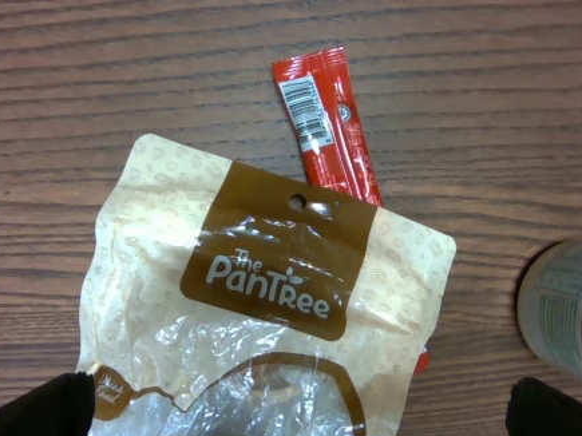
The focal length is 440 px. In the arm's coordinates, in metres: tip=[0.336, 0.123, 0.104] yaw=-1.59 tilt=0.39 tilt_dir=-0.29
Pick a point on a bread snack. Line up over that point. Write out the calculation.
Bread snack: pixel (266, 282)
Where the gripper would land: (281, 315)
Error right in the picture ≈ -0.006 m
Error up in the picture ≈ 0.013 m
Picture right, in the arm's axes = (cos(yaw), sin(yaw)) = (cos(-1.59), sin(-1.59)) = (-0.019, -1.000)
Picture up, in the arm's axes = (-sin(yaw), cos(yaw)) = (1.000, -0.019)
Move = error right * picture right + error up * picture up = -0.006 * (-0.019, -1.000) + 0.013 * (1.000, -0.019) = (0.013, 0.006) m
Goal = tip + move = (0.336, 0.123) + (0.013, 0.006) = (0.349, 0.129) m
Distance to move = sqrt(0.013^2 + 0.006^2) = 0.014 m
Lined up before the move (within 0.02 m)? 0.014 < 0.02, so yes
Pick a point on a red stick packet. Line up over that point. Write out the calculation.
Red stick packet: pixel (311, 75)
Where the gripper would land: (281, 315)
Error right in the picture ≈ 0.014 m
Error up in the picture ≈ 0.103 m
Picture right, in the arm's axes = (cos(yaw), sin(yaw)) = (cos(-1.59), sin(-1.59)) = (-0.019, -1.000)
Picture up, in the arm's axes = (-sin(yaw), cos(yaw)) = (1.000, -0.019)
Move = error right * picture right + error up * picture up = 0.014 * (-0.019, -1.000) + 0.103 * (1.000, -0.019) = (0.103, -0.016) m
Goal = tip + move = (0.336, 0.123) + (0.103, -0.016) = (0.439, 0.107) m
Distance to move = sqrt(0.103^2 + (-0.016)^2) = 0.104 m
Lined up before the move (within 0.02 m)? 0.104 >= 0.02, so no
